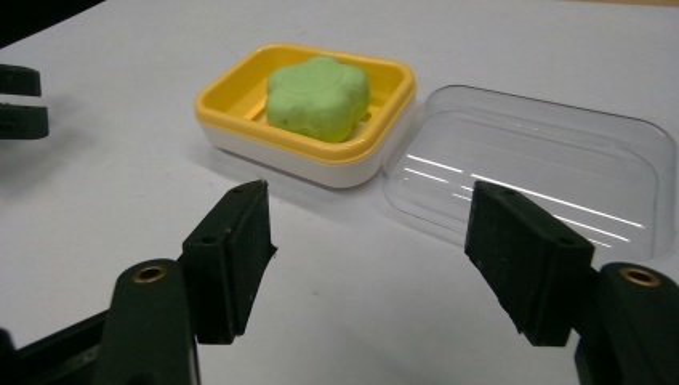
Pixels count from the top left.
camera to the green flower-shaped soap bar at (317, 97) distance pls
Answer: Approximately 19.3 centimetres.
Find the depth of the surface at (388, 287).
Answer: I'd say 16.4 centimetres.
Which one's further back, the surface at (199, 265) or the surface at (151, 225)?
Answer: The surface at (151, 225), by depth.
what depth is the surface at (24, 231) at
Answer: Somewhere near 21.9 centimetres.
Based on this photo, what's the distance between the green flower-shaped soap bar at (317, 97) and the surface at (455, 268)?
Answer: Roughly 11.5 centimetres in a straight line.
